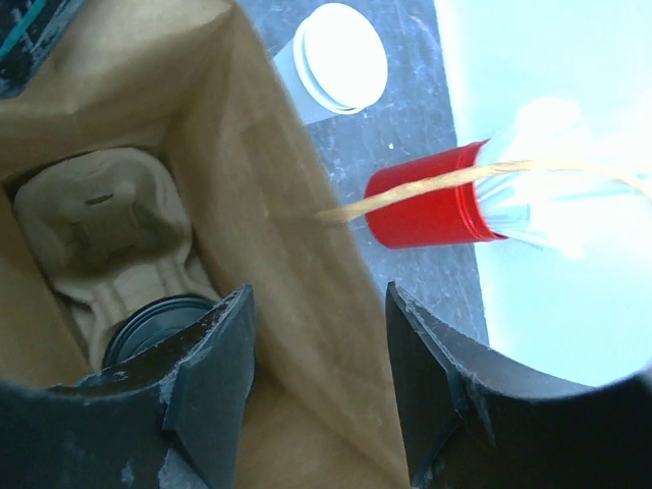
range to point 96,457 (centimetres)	5.3
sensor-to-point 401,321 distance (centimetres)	11.8
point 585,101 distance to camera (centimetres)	56.2
